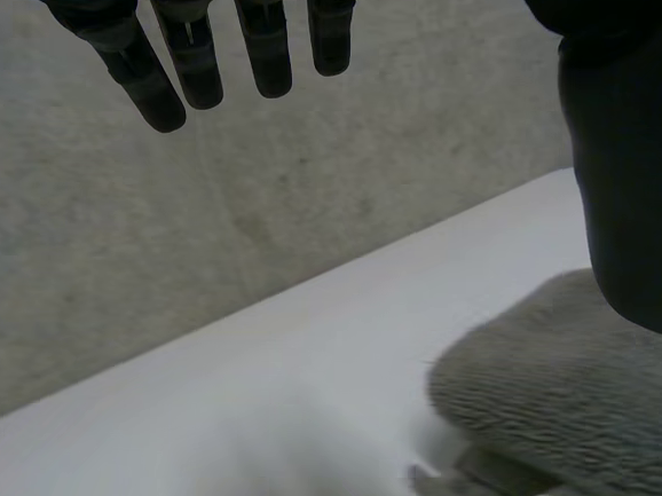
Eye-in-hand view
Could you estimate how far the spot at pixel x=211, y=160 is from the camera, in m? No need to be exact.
about 0.60 m

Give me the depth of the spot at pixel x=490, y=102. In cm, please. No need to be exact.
about 79 cm

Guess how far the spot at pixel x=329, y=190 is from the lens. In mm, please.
about 678 mm

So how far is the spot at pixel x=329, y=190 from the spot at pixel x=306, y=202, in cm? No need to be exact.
about 4 cm

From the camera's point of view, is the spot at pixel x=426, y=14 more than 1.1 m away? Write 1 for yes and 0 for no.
0

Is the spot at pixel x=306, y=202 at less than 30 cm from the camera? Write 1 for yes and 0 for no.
0

